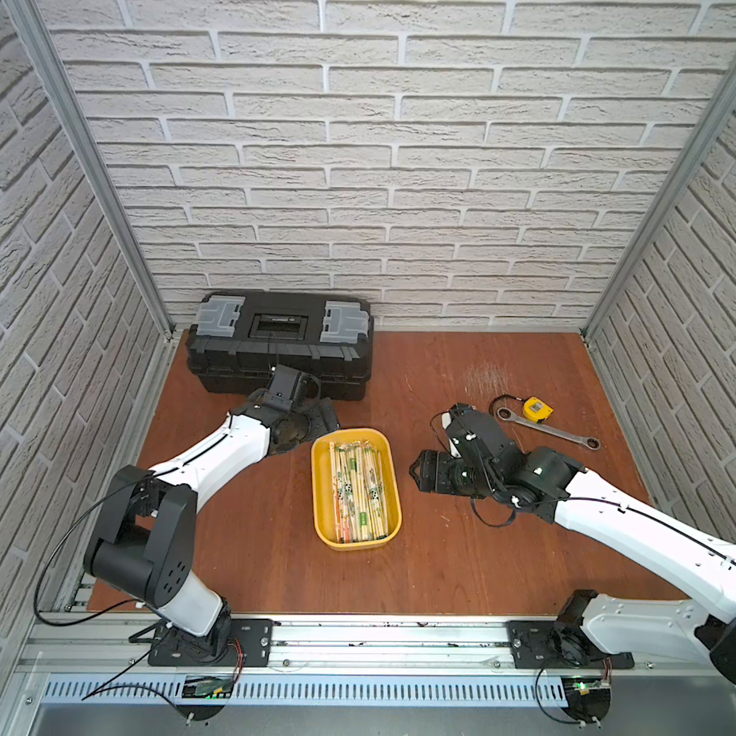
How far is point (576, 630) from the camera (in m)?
0.648
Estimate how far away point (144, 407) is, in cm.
111.7
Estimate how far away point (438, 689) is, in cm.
72.0
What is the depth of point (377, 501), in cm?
88.8
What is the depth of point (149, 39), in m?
0.751
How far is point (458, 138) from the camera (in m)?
0.876
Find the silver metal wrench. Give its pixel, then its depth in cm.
(505, 413), 105.3 cm
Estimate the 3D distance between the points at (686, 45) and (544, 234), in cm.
39.2
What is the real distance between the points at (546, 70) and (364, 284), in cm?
57.8
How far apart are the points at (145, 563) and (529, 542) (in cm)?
71.0
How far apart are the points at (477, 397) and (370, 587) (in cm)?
51.1
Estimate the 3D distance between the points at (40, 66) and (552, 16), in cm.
85.8
